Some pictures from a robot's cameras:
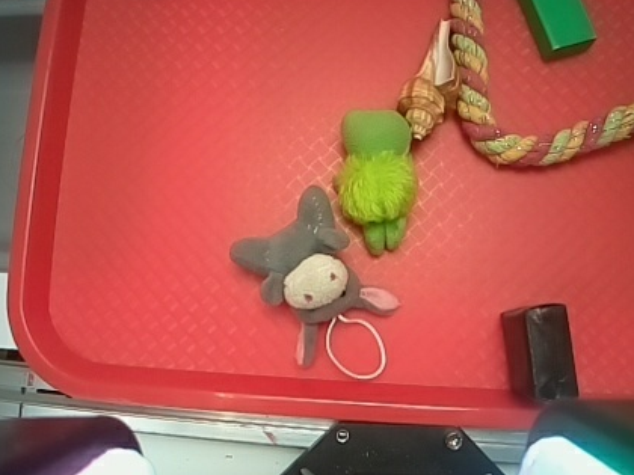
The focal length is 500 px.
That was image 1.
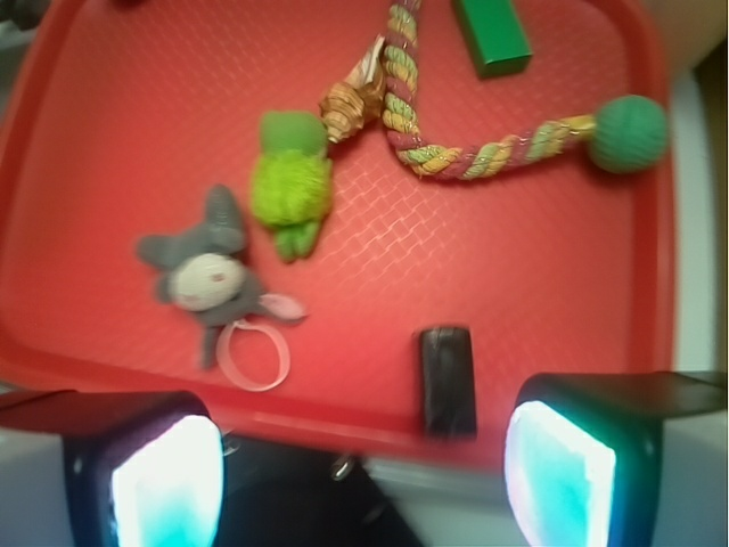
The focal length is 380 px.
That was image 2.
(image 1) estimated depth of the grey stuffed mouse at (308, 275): 25.2 cm.
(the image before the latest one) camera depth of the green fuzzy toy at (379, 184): 26.3 cm.
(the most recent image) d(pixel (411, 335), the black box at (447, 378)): 5.0 cm.
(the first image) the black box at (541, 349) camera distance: 23.1 cm.
